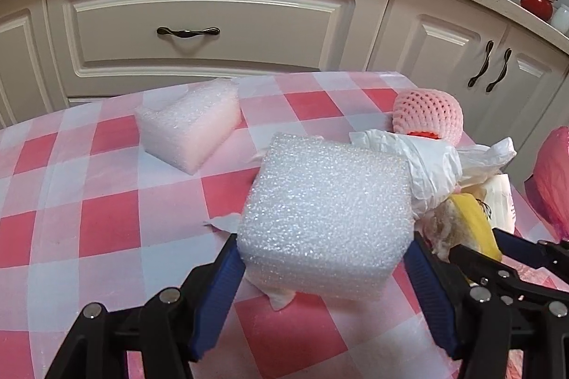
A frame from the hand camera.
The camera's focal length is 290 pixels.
If you convert top-origin pixel y to y-up coordinates using y' = height - y, which has the larger y', the crumpled tissue or the white foam block at pixel [326, 221]? Answer in JSON. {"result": "the white foam block"}
If the photo were a map with north at the top, would the crumpled tissue be north of the white foam block at pixel [326, 221]? Answer in JSON. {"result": "no"}
Which of the crumpled tissue or the white foam block at pixel [326, 221] could the wrist camera touch with a longer straight move? Answer in JSON. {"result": "the crumpled tissue"}
